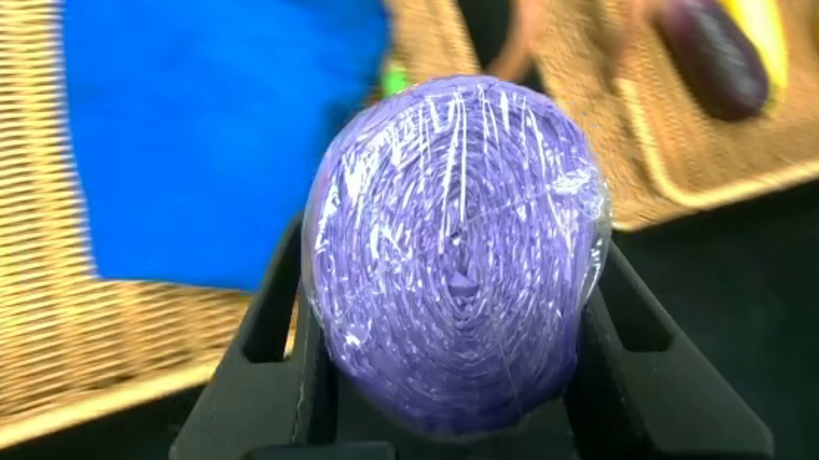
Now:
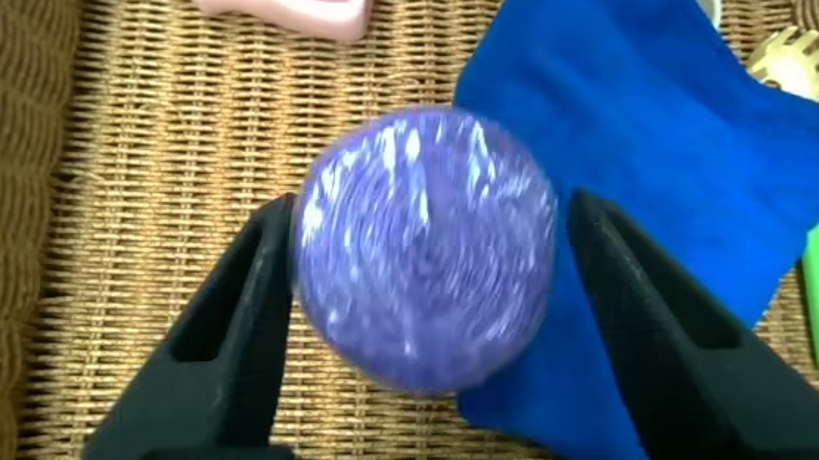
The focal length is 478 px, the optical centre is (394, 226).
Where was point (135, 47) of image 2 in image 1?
out of view
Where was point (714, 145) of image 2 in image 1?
[280, 32]
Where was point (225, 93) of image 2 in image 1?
out of view
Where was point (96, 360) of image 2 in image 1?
out of view
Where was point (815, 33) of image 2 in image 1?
out of view
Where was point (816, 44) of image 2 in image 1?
out of view
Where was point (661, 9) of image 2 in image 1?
out of view
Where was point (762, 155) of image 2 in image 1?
[321, 33]
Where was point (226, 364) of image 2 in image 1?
on the gripper
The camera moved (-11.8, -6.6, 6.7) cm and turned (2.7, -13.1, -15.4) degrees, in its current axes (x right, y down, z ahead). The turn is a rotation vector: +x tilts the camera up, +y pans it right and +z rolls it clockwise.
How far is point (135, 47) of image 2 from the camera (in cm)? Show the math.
Same point in image 1: out of view, so can't triangulate
Estimated depth ≈ 23.4 cm
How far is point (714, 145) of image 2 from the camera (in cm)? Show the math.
Same point in image 1: (280, 32)
Lens distortion: small
Corrected for the turn = (280, 32) rotated by (-2.7, 13.1, 15.4) degrees = (441, 52)
Parallax in x = 441 − 714 = -273 px
Pixels from centre = 441 − 394 = 47 px
Depth = (focal length × move right − pixels from centre × move ahead) / parallax = (478 × (-11.8) − 47 × 6.7) / (-273) = (-5640.4 − 314.9) / (-273) = -5955.3 / (-273) = 21.8 cm
